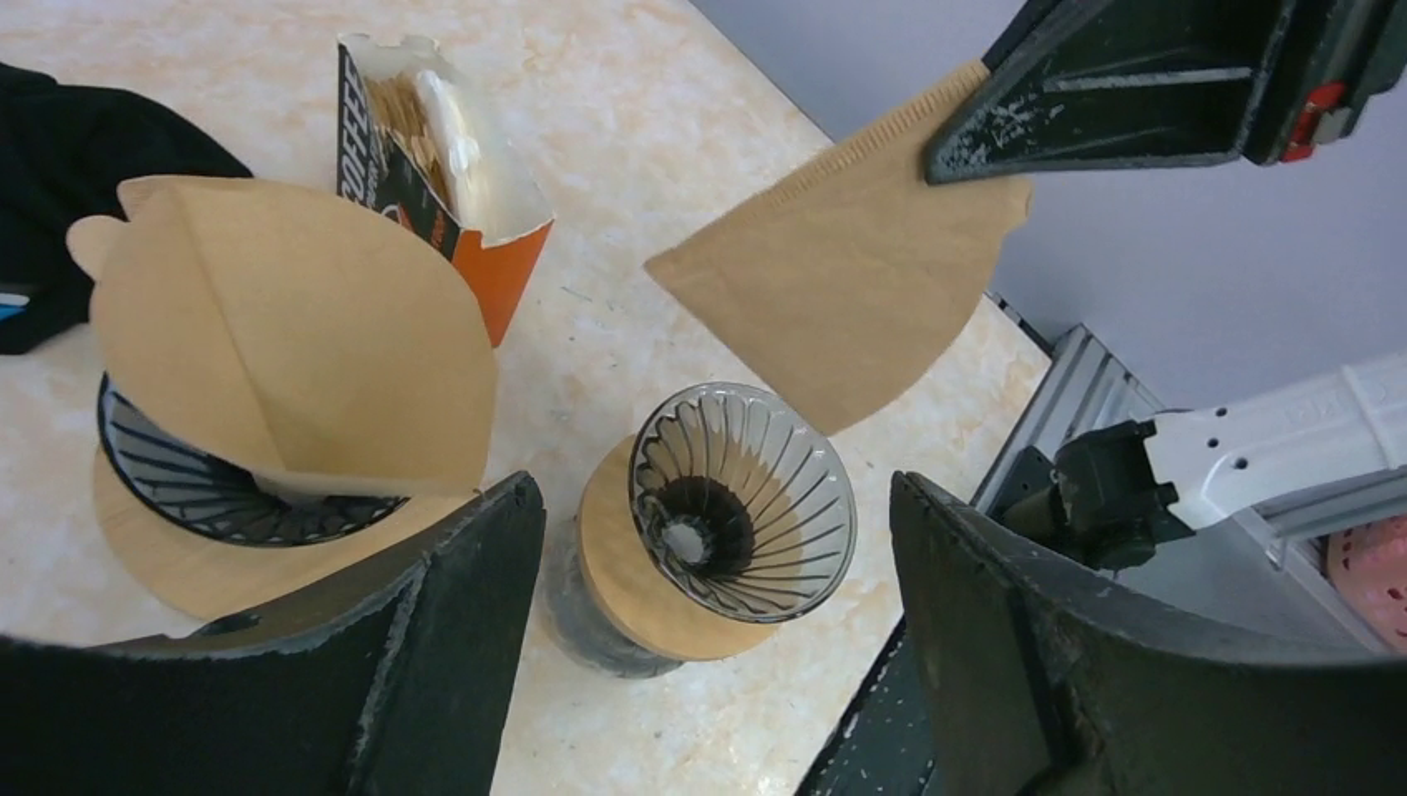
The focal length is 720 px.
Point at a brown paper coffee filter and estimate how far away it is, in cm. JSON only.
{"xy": [833, 277], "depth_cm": 23.2}
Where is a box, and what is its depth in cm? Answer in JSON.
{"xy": [490, 241], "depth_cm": 36.4}
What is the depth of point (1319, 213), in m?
0.605
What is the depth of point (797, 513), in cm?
35.3
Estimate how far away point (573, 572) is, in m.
0.401
